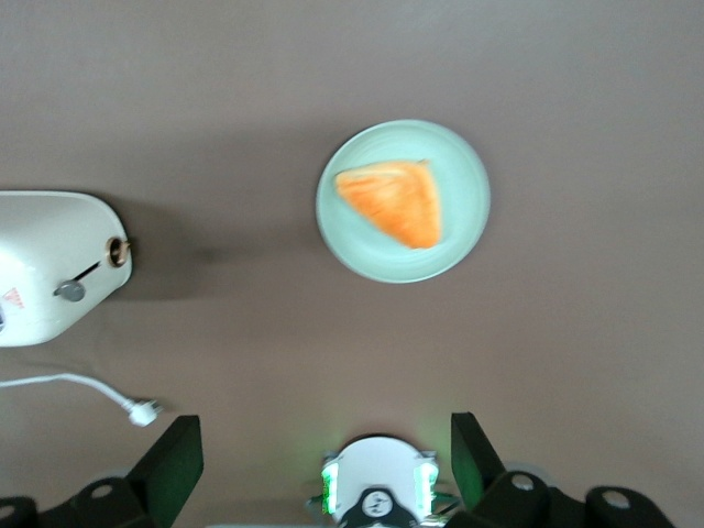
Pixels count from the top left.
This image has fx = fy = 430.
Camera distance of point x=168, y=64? Somewhere near 47.0 cm.
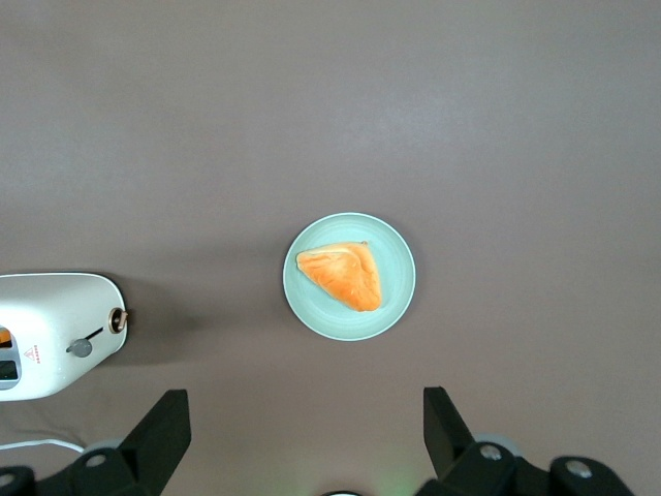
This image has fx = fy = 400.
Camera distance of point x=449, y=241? Somewhere near 61.6 cm.
